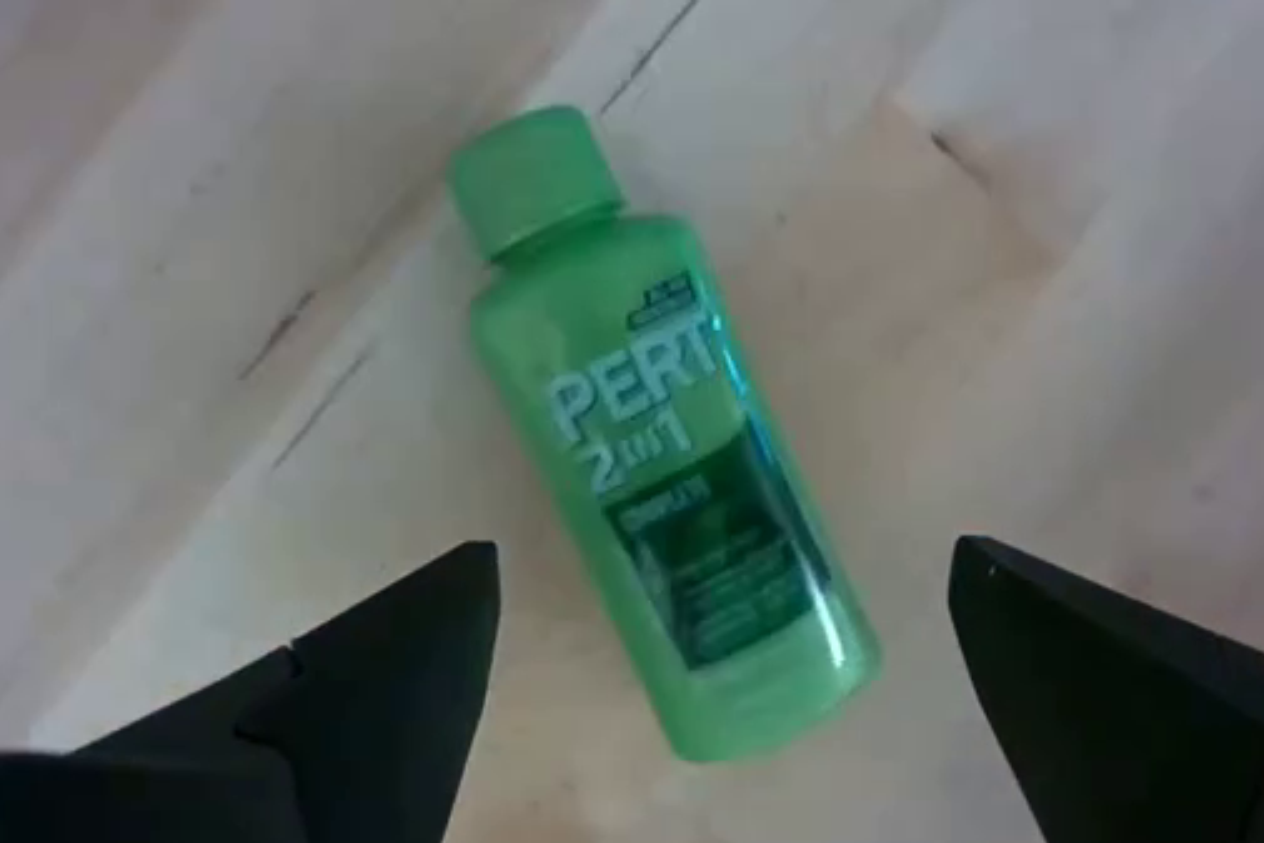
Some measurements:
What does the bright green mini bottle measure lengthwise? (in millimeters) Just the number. 99
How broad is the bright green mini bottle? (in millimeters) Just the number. 33
